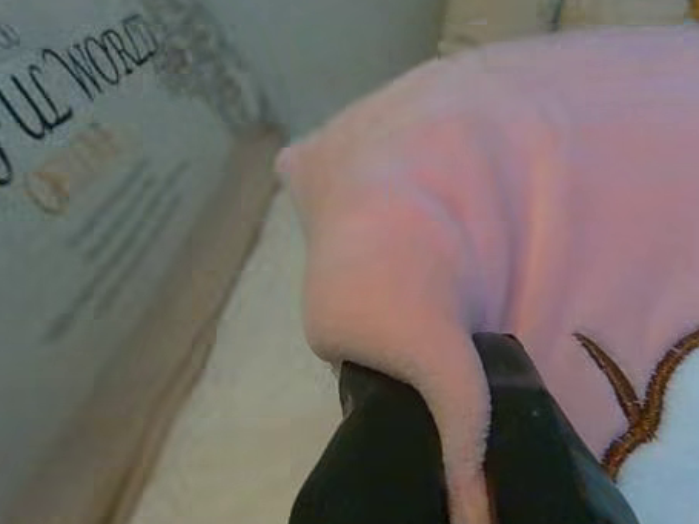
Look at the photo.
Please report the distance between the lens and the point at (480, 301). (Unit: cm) Approximately 9 centimeters.
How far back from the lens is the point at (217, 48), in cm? Approximately 109 centimeters.
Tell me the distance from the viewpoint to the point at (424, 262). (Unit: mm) Approximately 86 millimeters.
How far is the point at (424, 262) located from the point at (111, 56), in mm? Approximately 762 millimeters.
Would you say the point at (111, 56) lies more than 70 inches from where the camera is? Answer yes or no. No.
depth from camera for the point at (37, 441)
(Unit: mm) Approximately 450 millimeters.
